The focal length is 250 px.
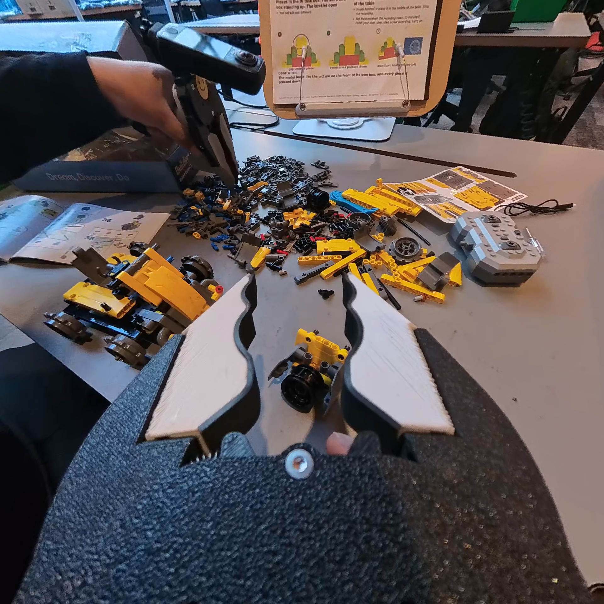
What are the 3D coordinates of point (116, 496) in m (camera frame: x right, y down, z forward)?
(-0.037, 0.038, 0.050)

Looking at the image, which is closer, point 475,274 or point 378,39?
point 475,274

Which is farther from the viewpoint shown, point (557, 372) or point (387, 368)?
point (557, 372)

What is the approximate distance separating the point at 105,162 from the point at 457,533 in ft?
1.879

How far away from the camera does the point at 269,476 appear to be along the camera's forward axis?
50mm

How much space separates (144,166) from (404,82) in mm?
483

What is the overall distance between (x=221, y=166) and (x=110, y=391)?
0.323 meters

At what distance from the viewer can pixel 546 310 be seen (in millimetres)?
265

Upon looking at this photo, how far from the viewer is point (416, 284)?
0.292m

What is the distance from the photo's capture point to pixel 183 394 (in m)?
0.070

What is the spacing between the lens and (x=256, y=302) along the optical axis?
137 millimetres

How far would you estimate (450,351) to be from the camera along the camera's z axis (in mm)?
243

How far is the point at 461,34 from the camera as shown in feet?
3.858

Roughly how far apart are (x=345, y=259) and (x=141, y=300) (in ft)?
0.760

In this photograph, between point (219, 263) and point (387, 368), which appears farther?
point (219, 263)

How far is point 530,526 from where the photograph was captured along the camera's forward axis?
0.154ft

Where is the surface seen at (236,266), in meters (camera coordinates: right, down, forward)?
(-0.086, -0.047, 0.330)
